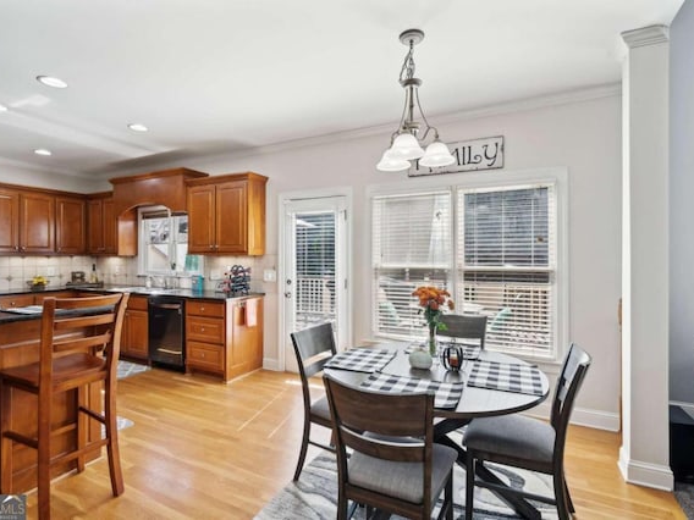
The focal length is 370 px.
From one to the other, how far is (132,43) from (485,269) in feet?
10.4

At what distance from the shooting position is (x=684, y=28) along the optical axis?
125 inches

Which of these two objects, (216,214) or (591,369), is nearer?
(591,369)

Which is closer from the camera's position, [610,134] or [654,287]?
[654,287]

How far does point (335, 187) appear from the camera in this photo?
4.01 meters

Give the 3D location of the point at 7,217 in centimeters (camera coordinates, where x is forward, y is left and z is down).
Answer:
(477, 444, -55)

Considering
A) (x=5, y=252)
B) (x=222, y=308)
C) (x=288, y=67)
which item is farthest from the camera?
(x=5, y=252)

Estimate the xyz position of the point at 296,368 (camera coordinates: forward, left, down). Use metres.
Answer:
(4.25, 0.59, 1.24)

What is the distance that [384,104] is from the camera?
3.27 meters

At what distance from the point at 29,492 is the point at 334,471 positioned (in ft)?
5.73

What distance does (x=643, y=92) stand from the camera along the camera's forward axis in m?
2.25

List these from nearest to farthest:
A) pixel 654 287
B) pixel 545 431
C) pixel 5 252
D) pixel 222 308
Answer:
pixel 545 431 → pixel 654 287 → pixel 222 308 → pixel 5 252

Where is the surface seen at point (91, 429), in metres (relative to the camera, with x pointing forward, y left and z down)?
(2.42, 1.69, 1.12)

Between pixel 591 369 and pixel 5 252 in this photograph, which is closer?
pixel 591 369

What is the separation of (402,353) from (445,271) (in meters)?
1.37

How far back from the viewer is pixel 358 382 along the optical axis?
1.86 metres

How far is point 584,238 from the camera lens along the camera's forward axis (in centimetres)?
303

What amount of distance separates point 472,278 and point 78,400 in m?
3.14

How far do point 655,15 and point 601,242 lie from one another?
1.54 meters

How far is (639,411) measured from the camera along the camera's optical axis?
7.44 ft

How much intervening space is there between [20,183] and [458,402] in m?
6.39

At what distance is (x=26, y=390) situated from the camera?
1839 millimetres

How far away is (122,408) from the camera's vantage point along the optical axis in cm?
324
